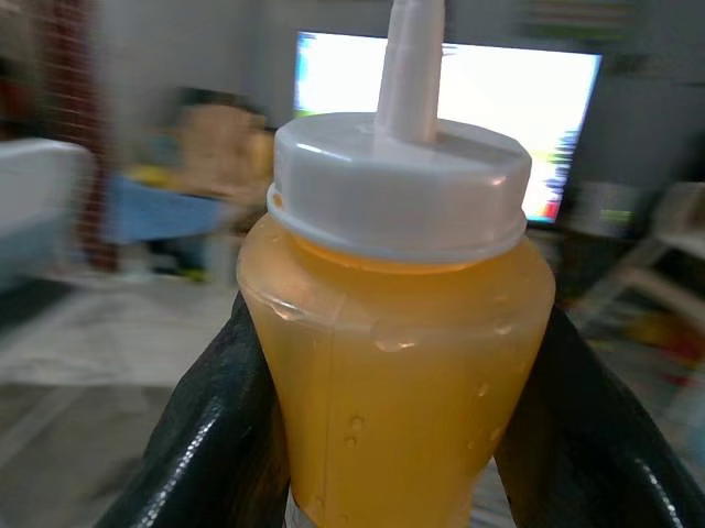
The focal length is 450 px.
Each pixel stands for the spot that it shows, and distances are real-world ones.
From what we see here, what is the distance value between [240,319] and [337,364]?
1.9 centimetres

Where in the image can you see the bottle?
(399, 342)

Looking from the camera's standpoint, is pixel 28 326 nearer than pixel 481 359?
No

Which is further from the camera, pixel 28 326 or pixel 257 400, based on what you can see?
pixel 28 326

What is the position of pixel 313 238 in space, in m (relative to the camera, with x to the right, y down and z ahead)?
(-0.005, -0.003, 0.057)

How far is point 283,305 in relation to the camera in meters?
0.06

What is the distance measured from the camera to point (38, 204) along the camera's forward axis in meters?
0.89

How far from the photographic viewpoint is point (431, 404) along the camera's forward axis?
0.187 ft

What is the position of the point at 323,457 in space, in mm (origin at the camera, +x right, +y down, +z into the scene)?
(-4, 28, 63)

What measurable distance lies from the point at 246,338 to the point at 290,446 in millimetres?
18

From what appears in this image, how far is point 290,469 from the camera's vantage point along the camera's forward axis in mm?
68

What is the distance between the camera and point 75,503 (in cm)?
90.4

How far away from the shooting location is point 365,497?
6.7cm

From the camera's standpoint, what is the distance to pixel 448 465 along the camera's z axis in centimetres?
6.4

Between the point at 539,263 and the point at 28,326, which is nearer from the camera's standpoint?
the point at 539,263

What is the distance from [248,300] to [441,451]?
0.03 m

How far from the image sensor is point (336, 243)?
0.184 feet
